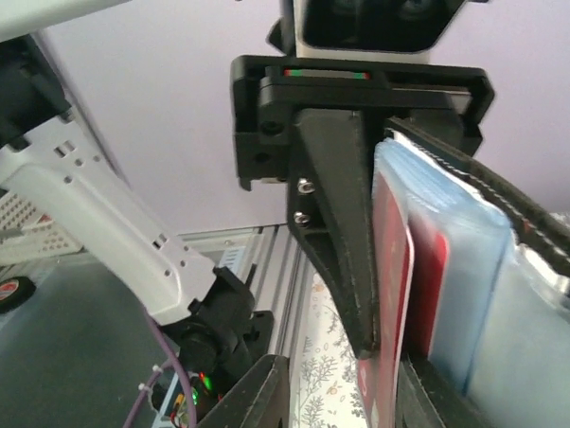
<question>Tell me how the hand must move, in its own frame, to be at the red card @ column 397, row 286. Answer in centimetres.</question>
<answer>1.1cm right, 2.1cm up, 0.7cm forward.</answer>
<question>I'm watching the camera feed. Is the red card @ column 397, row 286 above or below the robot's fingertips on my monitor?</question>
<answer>Above.</answer>
